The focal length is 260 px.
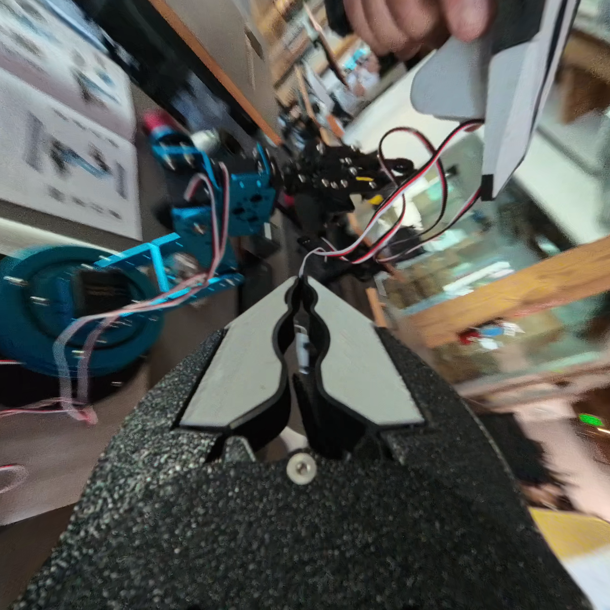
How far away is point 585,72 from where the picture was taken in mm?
3011

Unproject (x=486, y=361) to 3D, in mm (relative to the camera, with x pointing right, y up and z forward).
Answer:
(2764, -854, 3895)

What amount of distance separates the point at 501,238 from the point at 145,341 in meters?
4.677

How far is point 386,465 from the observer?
52mm

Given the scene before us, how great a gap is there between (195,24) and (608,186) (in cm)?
341.7

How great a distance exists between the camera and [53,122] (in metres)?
0.358

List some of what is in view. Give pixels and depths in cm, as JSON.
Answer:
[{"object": "little black plug", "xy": [486, 188], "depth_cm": 14.3}]

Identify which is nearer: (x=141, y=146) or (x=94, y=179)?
(x=94, y=179)

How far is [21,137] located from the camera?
1.048 ft

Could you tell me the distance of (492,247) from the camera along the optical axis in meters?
3.734

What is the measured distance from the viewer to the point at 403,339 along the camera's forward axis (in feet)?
4.196

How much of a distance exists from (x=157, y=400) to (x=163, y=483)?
25 mm

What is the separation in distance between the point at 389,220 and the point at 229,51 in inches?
112.81

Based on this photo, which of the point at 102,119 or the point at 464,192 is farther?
the point at 464,192

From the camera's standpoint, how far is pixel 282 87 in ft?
12.755

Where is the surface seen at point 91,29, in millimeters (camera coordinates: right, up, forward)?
(-1086, 1404, 1302)

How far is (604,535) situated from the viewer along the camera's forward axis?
683 millimetres

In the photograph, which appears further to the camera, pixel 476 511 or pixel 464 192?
pixel 464 192
